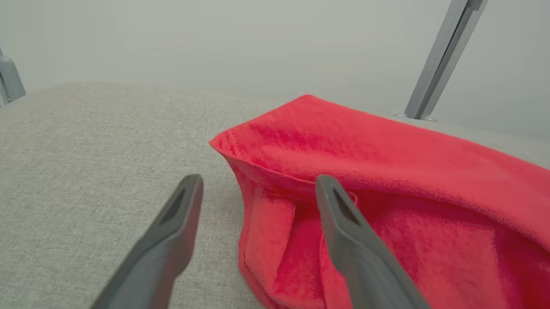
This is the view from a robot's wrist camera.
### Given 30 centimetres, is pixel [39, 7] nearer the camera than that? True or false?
False

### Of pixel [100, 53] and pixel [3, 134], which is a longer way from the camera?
Pixel [100, 53]

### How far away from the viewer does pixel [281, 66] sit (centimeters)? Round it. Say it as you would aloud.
Sixty-four centimetres

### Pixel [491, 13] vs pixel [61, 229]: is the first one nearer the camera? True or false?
False

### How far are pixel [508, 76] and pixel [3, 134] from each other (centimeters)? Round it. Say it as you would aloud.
Eighty-two centimetres

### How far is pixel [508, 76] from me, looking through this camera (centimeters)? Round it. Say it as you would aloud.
Sixty-one centimetres

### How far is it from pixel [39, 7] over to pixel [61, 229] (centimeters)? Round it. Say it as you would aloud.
Sixty-seven centimetres

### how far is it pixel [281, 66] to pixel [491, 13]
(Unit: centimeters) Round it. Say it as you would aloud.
Forty-one centimetres

